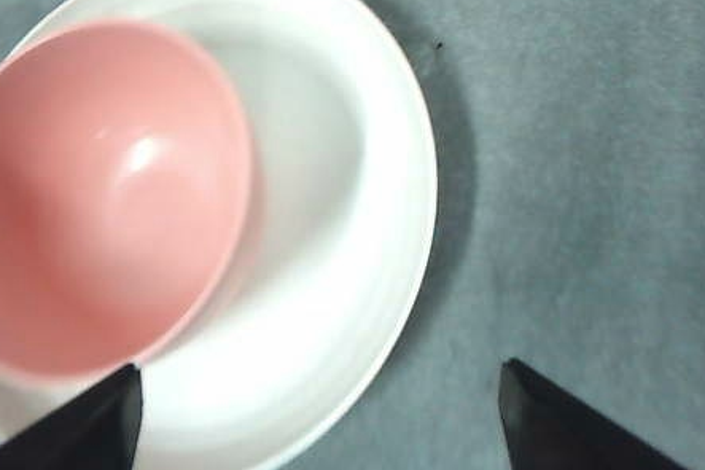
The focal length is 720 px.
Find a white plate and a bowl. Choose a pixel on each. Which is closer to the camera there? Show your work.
White plate: pixel (307, 314), depth ≈ 25.6 cm
Bowl: pixel (91, 182), depth ≈ 29.2 cm
Compare the depths: 25.6 < 29.2
Closer to the camera: white plate
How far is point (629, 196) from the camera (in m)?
0.239
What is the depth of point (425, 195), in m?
0.237
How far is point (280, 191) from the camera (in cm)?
27.4
